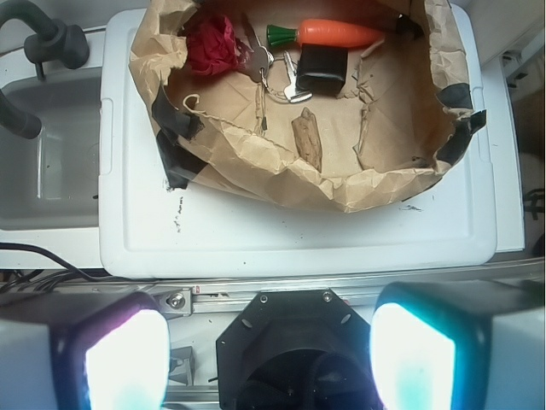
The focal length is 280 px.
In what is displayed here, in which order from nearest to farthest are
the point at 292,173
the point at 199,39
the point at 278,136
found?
the point at 292,173
the point at 199,39
the point at 278,136

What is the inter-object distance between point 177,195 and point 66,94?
186mm

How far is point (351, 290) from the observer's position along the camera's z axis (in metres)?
0.281

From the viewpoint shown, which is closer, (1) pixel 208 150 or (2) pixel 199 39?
(1) pixel 208 150

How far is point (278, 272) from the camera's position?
284 millimetres

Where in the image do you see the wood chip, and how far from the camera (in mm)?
(307, 141), 285 mm

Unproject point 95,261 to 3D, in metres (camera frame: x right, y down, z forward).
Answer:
(-0.177, 0.057, 0.297)

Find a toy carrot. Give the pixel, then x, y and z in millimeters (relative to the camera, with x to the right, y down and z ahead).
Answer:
(328,34), at (70, -177, 278)

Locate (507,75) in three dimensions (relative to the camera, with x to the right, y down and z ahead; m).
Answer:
(0.278, -0.150, 0.283)

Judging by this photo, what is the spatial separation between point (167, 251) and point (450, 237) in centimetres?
29.1

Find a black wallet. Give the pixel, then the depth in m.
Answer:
[321,69], 0.268 m

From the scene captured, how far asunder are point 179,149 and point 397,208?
218mm

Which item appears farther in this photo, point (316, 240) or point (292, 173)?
point (316, 240)

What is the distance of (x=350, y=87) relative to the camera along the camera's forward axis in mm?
293

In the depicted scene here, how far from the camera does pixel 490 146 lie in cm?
28.2

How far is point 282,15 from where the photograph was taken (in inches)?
11.51

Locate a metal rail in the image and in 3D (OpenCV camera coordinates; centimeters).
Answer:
(247, 287), at (-1.2, 7.9, 28.5)

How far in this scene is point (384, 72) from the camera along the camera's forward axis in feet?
0.948

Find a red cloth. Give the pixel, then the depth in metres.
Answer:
(212,44), 0.253 metres

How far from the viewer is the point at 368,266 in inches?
11.03

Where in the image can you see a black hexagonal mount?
(294,342)

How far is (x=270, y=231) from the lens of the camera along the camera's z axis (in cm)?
28.7

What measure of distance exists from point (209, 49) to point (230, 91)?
0.163ft
